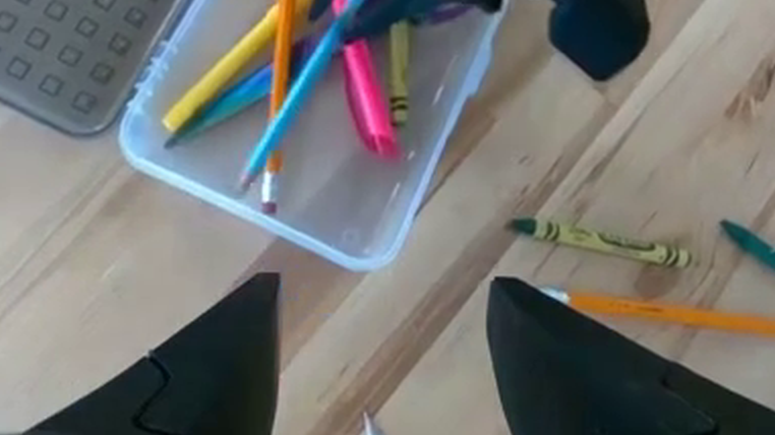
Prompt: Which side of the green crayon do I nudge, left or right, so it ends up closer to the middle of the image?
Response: right

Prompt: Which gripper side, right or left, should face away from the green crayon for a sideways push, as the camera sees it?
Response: left

